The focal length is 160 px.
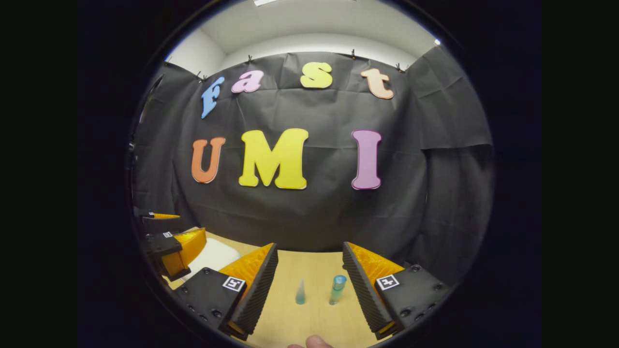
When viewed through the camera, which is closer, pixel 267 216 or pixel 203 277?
pixel 203 277

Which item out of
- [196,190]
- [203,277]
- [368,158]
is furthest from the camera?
[196,190]

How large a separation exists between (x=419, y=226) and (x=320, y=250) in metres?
0.651

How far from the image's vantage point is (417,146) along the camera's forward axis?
0.758 meters

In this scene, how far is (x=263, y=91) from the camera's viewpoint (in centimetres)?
77.1

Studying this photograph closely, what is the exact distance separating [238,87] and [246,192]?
2.665 feet

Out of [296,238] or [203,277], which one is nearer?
[203,277]

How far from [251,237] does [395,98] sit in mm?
1269

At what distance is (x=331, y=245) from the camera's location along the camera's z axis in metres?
0.779

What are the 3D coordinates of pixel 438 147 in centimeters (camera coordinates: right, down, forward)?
(77.1, -27.4, 64.8)

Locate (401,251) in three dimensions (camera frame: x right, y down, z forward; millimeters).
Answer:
(600, 443, 791)

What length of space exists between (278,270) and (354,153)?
69.0 cm

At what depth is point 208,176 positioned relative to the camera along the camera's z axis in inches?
33.19

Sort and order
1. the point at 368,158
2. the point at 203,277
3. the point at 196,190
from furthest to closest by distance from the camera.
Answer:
the point at 196,190 > the point at 368,158 > the point at 203,277

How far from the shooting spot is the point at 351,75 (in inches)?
27.79

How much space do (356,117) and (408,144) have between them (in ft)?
1.197

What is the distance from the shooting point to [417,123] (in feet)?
2.468

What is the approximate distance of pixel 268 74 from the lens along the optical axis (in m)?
0.766

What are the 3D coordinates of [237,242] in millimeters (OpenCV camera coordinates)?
(-403, 361, 831)

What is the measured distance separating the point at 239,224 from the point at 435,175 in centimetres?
120.7

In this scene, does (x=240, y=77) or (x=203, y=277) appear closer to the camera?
(x=203, y=277)

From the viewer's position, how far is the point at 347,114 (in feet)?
2.364

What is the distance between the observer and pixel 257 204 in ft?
2.566
